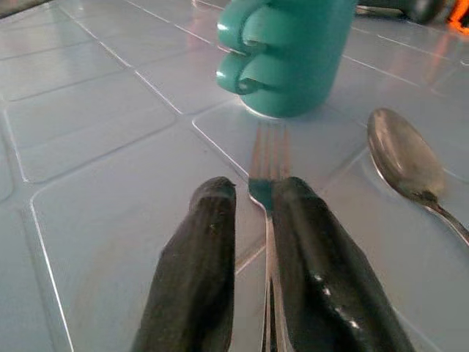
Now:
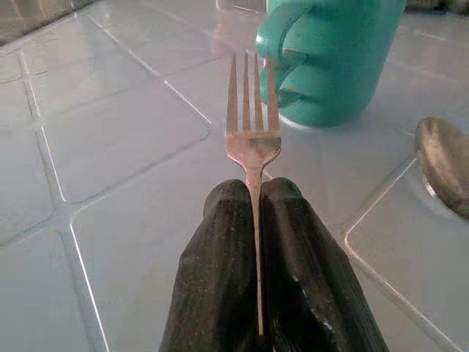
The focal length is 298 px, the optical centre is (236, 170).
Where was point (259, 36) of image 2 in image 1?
[221, 24]
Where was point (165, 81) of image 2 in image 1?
[135, 72]
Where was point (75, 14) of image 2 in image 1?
[46, 5]
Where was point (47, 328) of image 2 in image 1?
[2, 298]
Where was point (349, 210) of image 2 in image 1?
hidden
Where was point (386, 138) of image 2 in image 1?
[344, 129]
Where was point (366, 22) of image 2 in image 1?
[320, 15]
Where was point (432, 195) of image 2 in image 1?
[381, 178]
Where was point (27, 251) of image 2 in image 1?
out of view
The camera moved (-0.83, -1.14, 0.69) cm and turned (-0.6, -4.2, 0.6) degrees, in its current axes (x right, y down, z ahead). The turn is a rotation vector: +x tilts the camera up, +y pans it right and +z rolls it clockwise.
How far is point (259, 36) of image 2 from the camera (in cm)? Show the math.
In image 1: (221, 24)
Lens distortion: small
Without the rotation = (221, 24) rotated by (0.6, 4.2, -0.6) degrees = (241, 20)
Disparity in x = 241 - 259 = -18 px
Pixels from centre = 241 - 236 = 5 px
Depth = (focal length * move right - pixels from centre * move ahead) / disparity = (298 * (-0.83) - 5 * 0.69) / (-18) = (-247.34 - 3.45) / (-18) = -250.79 / (-18) = 13.9 cm
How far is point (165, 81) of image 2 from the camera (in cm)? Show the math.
In image 1: (135, 72)
Lens distortion: small
Without the rotation = (135, 72) rotated by (0.6, 4.2, -0.6) degrees = (157, 72)
Disparity in y = 72 - 81 = -9 px, too small to triangulate
Depth by eye ≈ 26.9 cm
